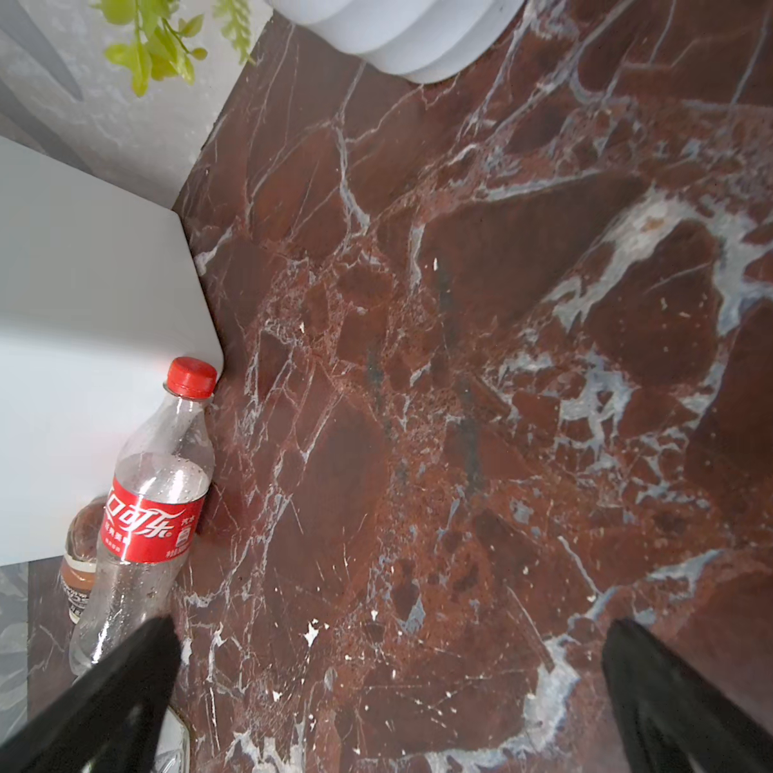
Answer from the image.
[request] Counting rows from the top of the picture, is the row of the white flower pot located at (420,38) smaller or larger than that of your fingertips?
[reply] Smaller.
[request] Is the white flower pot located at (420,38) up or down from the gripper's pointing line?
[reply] up
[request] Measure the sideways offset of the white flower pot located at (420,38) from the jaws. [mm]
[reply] right 18
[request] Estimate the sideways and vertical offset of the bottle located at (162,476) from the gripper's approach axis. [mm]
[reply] left 144 and down 91
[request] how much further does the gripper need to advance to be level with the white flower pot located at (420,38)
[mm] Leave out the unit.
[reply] 159
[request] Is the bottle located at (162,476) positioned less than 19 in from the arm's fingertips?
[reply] Yep.
